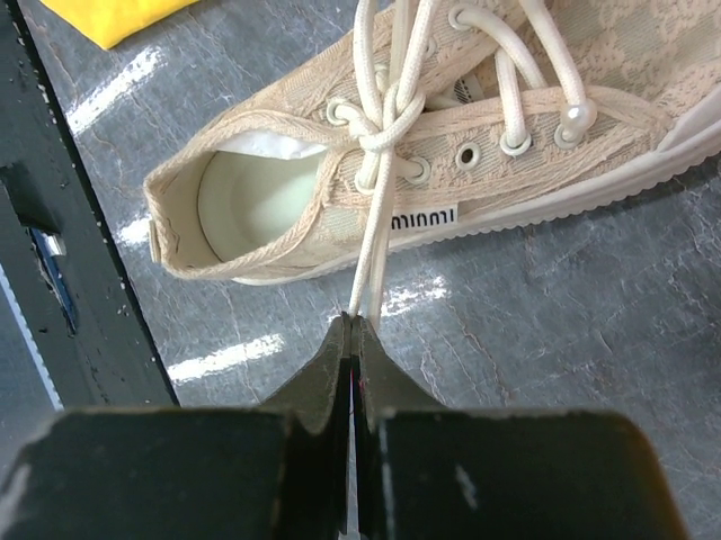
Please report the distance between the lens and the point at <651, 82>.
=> It's roughly 5.3 inches from the lens.
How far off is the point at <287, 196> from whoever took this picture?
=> I'd say 7.3 inches.
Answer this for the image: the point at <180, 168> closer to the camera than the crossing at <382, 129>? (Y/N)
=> N
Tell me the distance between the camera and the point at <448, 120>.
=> Approximately 5.1 inches.
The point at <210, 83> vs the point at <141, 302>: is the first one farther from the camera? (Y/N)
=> N
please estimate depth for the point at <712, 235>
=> Its depth is about 6.5 inches.
